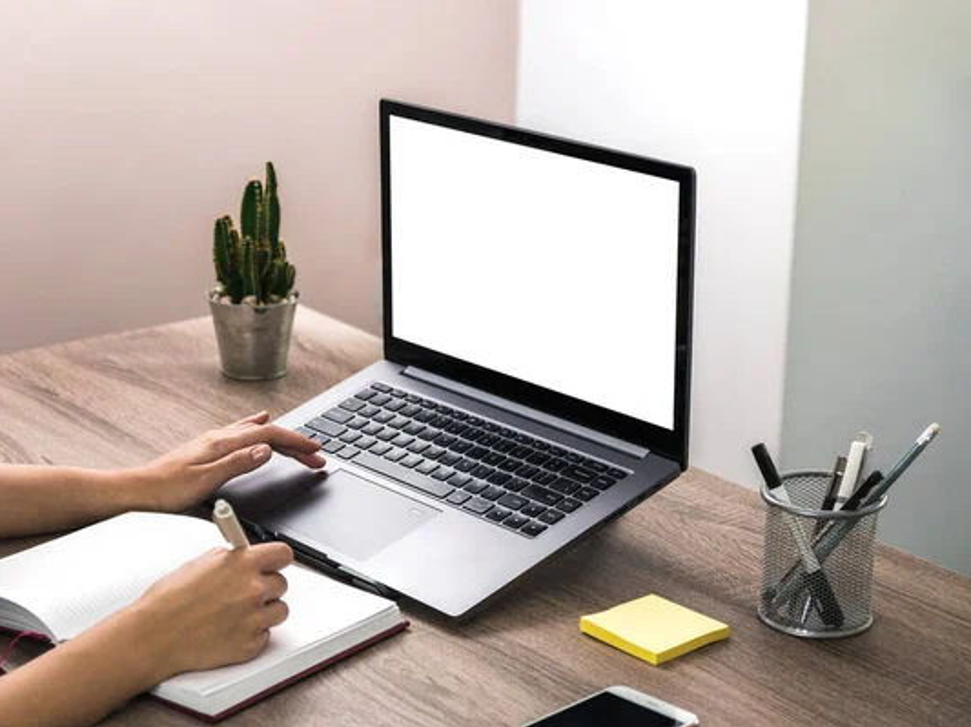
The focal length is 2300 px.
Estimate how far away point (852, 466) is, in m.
1.615
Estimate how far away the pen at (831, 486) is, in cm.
163.1
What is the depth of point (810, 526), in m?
1.612
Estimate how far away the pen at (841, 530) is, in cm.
159.6
